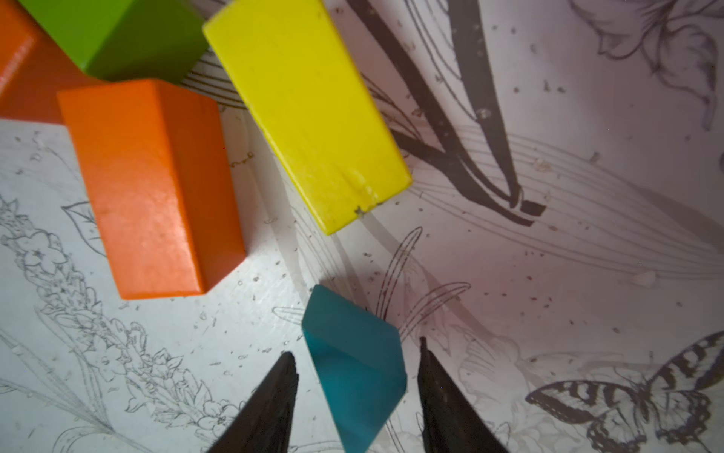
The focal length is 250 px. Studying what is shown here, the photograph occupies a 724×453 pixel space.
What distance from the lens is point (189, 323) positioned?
0.118m

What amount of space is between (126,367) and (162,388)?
0.019m

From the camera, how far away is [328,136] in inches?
2.75

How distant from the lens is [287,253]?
0.354 ft

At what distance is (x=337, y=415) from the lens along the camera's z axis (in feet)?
0.287

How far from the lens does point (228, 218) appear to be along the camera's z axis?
0.098 meters

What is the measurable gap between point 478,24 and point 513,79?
0.021 meters

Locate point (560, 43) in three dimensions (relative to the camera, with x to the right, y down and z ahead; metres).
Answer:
(0.070, -0.056, 0.087)

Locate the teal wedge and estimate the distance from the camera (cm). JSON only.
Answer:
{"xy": [353, 376], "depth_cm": 8.5}

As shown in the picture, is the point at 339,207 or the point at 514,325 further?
the point at 514,325

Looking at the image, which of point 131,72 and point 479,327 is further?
point 479,327

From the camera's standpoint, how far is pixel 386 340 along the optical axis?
10.1cm

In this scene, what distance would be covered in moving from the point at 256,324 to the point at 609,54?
0.545ft

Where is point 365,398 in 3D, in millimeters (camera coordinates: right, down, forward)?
(4, 56, 86)

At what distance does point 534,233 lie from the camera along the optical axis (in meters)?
0.101

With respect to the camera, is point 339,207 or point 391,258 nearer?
point 339,207

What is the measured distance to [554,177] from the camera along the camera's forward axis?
0.315 feet

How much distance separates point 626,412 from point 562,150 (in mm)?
119
